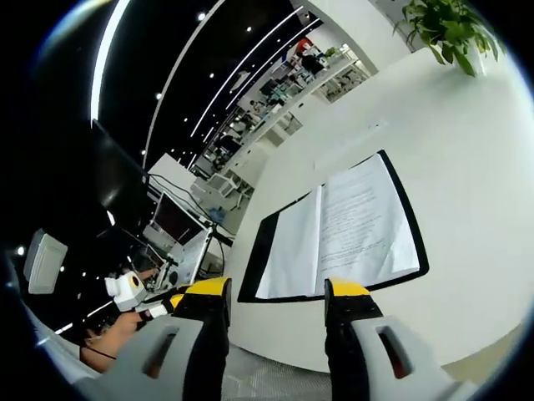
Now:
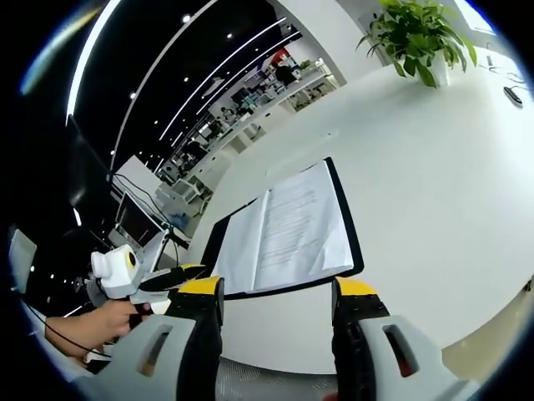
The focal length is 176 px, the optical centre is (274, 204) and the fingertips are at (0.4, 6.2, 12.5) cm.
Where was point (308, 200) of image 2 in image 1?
[369, 197]
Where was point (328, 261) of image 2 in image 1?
[397, 263]
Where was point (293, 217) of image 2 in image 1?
[354, 215]
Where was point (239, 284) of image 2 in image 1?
[297, 287]
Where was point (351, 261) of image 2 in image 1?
[417, 262]
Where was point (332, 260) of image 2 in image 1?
[401, 262]
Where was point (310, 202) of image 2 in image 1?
[371, 199]
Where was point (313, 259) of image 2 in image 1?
[381, 261]
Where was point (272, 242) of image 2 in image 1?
[333, 243]
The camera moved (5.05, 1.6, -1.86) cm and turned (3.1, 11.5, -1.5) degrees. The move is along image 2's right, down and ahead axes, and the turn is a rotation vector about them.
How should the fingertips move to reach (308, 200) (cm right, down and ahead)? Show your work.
Match in image 1: (369, 197)
Lens distortion: too large to triangulate
Depth ≈ 37.2 cm
Right of the camera ≈ 7.3 cm
Down from the camera ≈ -0.7 cm
From the fingertips = (right, down, depth) − fingertips = (7.3, -0.7, 37.2) − (0.4, 6.2, 12.5) = (6.9, -6.9, 24.7) cm
Would the fingertips close on that exact spot? no
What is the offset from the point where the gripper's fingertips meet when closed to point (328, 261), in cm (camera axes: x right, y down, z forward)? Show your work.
Match in image 1: (397, 263)
Lens distortion: too large to triangulate
Depth ≈ 23.9 cm
Right of the camera ≈ 7.8 cm
Down from the camera ≈ 8.3 cm
From the fingertips = (right, down, depth) − fingertips = (7.8, 8.3, 23.9) − (0.4, 6.2, 12.5) = (7.4, 2.1, 11.4) cm
Would the fingertips close on that exact spot? no
